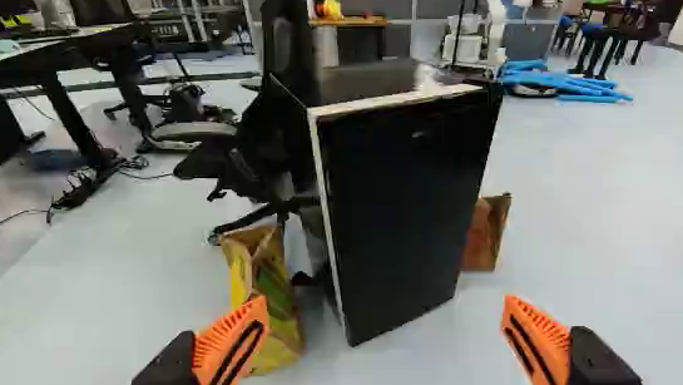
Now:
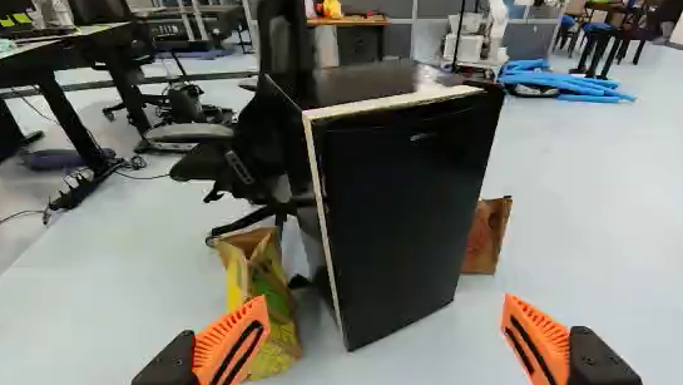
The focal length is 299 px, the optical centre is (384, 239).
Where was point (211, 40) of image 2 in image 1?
[211, 41]
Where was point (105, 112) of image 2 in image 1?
[106, 112]
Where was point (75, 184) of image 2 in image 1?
[78, 184]
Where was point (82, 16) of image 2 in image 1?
[83, 17]
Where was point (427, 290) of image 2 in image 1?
[428, 286]
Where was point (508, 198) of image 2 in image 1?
[507, 196]
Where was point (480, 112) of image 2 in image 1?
[480, 110]
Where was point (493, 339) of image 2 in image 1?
[493, 337]
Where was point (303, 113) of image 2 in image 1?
[308, 111]
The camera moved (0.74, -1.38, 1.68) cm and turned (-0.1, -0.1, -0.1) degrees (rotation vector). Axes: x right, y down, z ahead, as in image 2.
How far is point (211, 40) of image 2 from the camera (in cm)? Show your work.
In image 1: (211, 41)
Lens distortion: small
Without the rotation = (211, 41) rotated by (0.1, 0.1, 0.1) degrees = (212, 40)
Shift in x = 212 − 211 = 1 px, too small to triangulate
Estimated depth ≈ 485.3 cm
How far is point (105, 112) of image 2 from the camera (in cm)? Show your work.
In image 1: (106, 112)
Lens distortion: too large to triangulate
Estimated depth ≈ 284.0 cm
